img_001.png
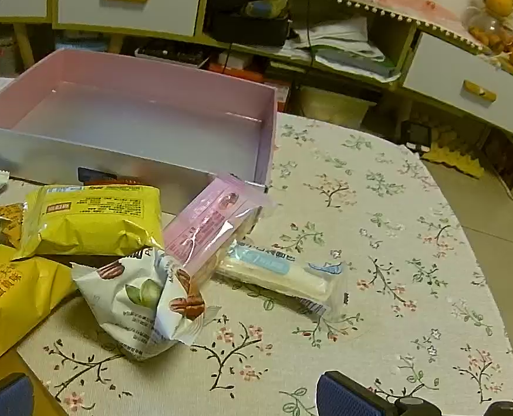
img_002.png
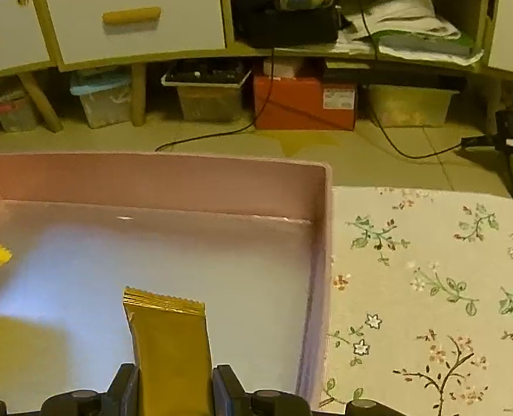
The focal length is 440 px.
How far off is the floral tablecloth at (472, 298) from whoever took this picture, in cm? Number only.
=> 23.5
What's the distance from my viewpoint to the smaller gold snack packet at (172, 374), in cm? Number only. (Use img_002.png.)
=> 11.7
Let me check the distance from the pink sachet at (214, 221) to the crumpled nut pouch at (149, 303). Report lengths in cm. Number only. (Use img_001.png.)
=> 7.6
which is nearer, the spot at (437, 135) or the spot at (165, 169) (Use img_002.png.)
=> spot at (165, 169)
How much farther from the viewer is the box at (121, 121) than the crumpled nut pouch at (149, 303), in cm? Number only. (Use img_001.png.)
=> 20.9
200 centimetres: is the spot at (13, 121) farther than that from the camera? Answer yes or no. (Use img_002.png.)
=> no
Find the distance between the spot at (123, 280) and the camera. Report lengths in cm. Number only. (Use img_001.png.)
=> 21.0
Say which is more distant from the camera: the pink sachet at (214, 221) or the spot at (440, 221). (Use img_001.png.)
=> spot at (440, 221)
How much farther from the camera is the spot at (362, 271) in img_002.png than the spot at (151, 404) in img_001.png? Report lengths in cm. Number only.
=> 3.9
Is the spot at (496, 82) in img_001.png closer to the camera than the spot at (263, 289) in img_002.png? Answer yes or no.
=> no
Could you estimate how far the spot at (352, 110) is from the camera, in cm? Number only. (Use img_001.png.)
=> 124.3
